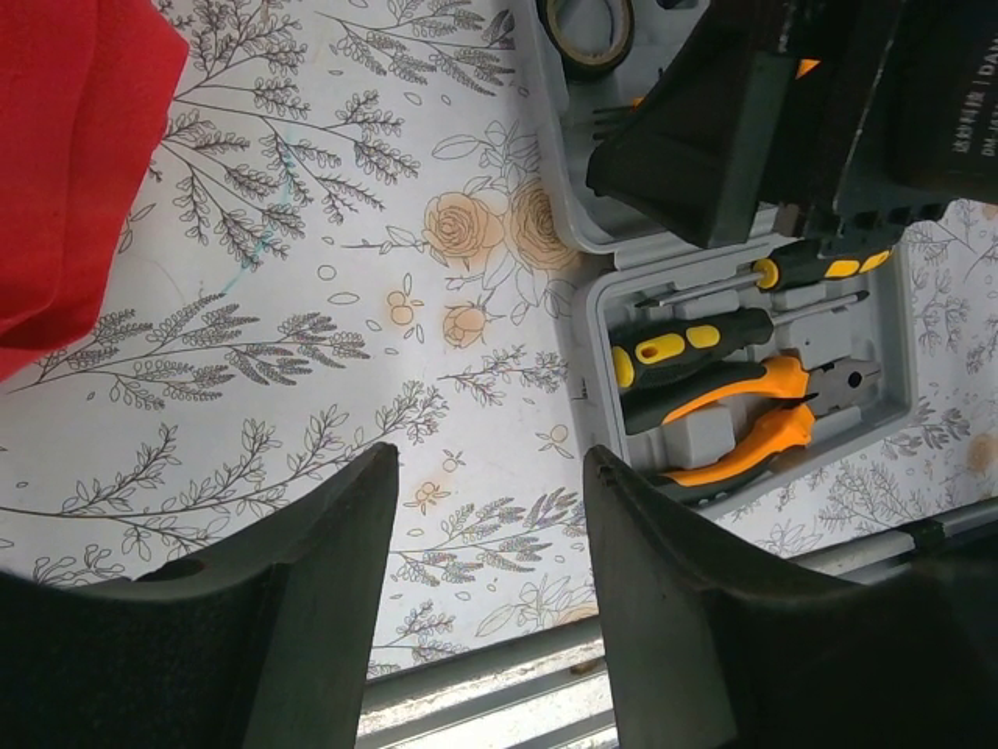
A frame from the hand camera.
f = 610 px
### Scanning the image from left to right, would you reach the black-yellow screwdriver at (657, 354) after or before the gripper?
after

### Suppose a hand passes sideways just in front of the lens, blocking the orange-and-black pliers at (830, 389) later than the black tape roll at (583, 66). From which side, right or left, did it enter?
left

### From the viewpoint of someone standing in front of the camera but facing toward the lens, on which side, right or left, does the black tape roll at (583, 66) sit relative to the orange-and-black pliers at (830, 389)?
right

### When packing items in order from the camera's right side to its left side, would the gripper be packed after the black-yellow screwdriver at (657, 354)?
yes

